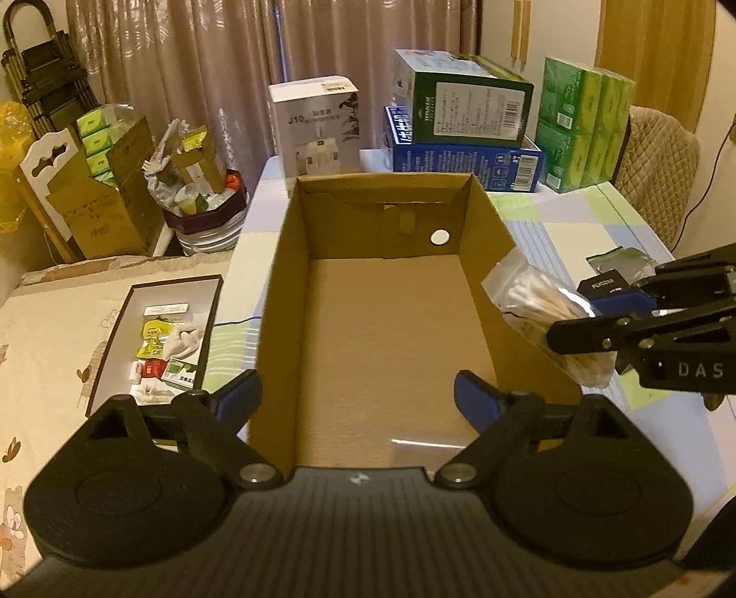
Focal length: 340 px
Length of the straight line joining the surface at (365, 336) and the surface at (331, 63)?
52.8 inches
Which would the camera see as farther away: the surface at (365, 336) or the surface at (465, 121)?
The surface at (465, 121)
Out of the surface at (141, 254) and the surface at (344, 512), which is closer in?
The surface at (344, 512)
delta depth the surface at (202, 203) vs the surface at (375, 477)?
36.2 inches
I'd like to know the distance between the surface at (375, 477) and the surface at (141, 254).
46.4 inches
Report the depth value at the surface at (331, 63).
48.5 inches
Checking: how far is the surface at (202, 203) from the surface at (465, 121)?
32.5 inches
